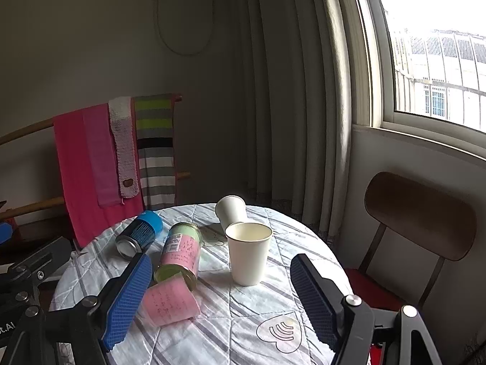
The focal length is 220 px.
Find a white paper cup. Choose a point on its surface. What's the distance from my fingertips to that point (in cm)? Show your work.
Where the fingertips would meet: at (221, 260), depth ≈ 12.9 cm
White paper cup: at (242, 259), depth ≈ 31.9 cm
Forward = object depth - fingertip depth = 31.9 - 12.9 = 19.0 cm
Right of the fingertips ≈ 3.3 cm
Down from the fingertips ≈ 5.1 cm
Straight-line distance = √(forward² + right² + down²) = √(19.0² + 3.3² + 5.1²) = 19.9 cm
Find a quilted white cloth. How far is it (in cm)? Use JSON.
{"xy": [250, 358], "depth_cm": 21.3}
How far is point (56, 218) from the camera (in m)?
1.298
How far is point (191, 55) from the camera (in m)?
1.338
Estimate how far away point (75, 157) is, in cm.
102.0
